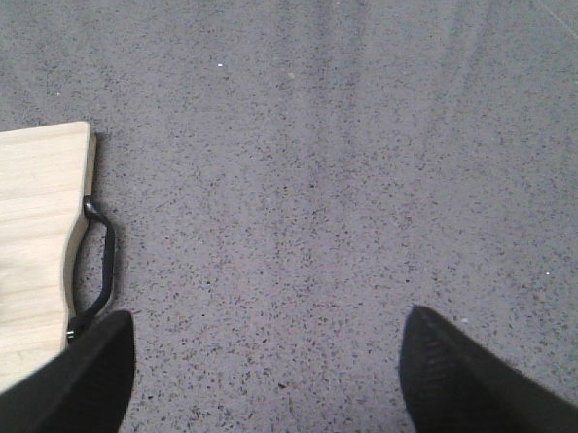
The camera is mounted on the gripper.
to reach the pale wooden board at 25,179 do the jaws go right? Reply YES or NO. NO
You're trying to reach the black strap handle at 78,324. Move left or right? left
How far must you still advance to be level with the pale wooden board at 25,179? (in metres) No need to be exact. ~0.24 meters
What's the approach-axis offset to the black strap handle at 78,324 from the fingertips? (in metres) No need to be exact. ~0.14 meters
